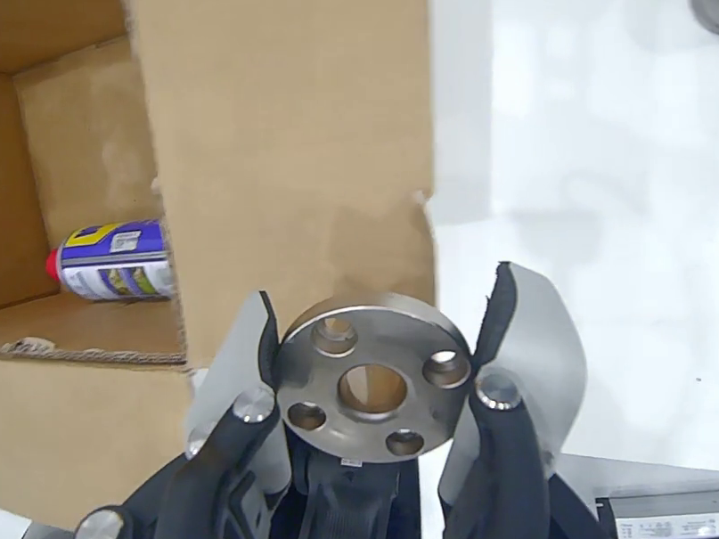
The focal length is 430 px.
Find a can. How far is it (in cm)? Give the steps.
Pixel: (120, 259)
Opposite edges: (105, 225), (113, 299)
Size in pixels = √((113 − 105)² + (299 − 225)²) = 74 px
Real size ≈ 6.0 cm
Depth = focal length × real size ÷ size in pixels = 430 × 6.0 ÷ 74 = 34.9 cm
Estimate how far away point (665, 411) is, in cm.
29.5
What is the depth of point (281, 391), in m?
0.11
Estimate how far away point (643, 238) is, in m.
0.27
